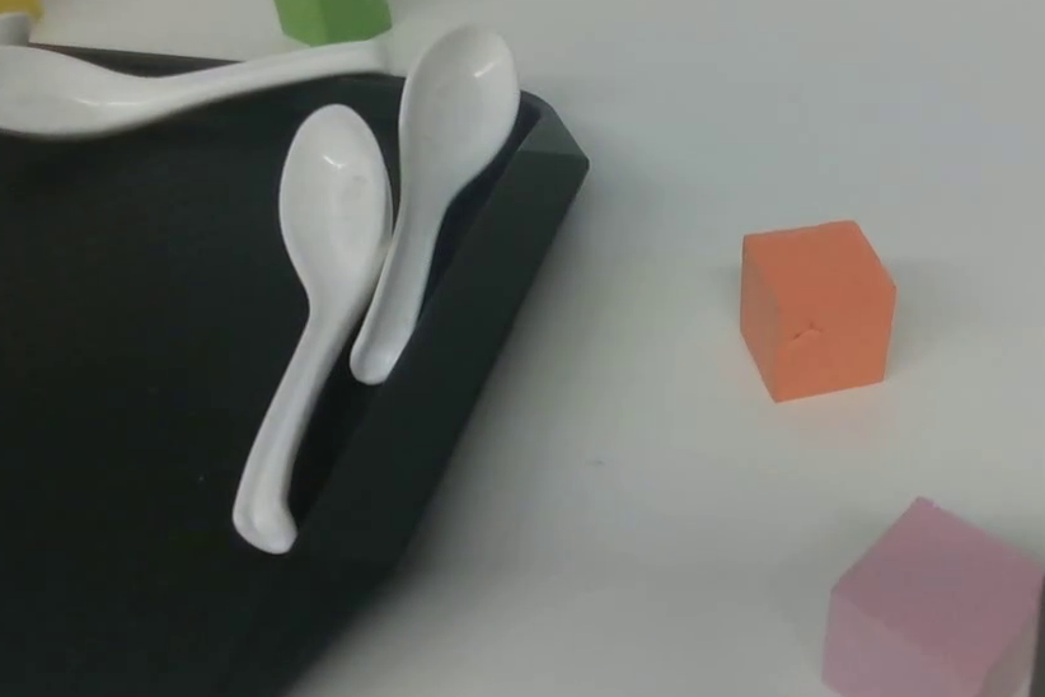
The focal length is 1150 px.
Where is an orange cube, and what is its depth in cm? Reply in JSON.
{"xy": [814, 305], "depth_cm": 30.0}
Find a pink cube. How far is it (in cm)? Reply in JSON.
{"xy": [923, 623], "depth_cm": 22.3}
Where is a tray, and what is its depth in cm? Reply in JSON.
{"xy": [33, 408], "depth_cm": 32.3}
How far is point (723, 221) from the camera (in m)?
0.388
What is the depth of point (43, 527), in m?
0.293
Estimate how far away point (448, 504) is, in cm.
29.9
